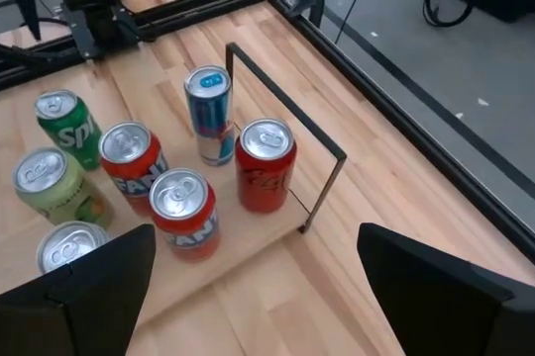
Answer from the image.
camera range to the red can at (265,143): 327 millimetres
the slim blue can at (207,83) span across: 44 millimetres
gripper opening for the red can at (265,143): 60 millimetres
